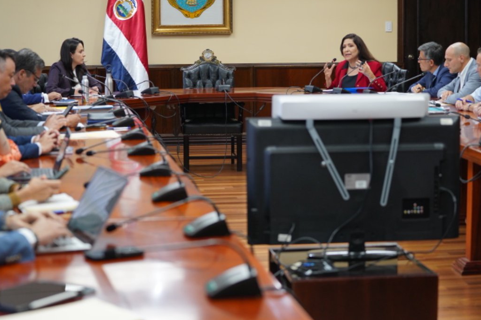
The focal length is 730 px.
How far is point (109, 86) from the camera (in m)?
5.801
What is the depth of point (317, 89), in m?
5.805
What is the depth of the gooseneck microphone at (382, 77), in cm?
580.9
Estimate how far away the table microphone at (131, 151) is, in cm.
294.9
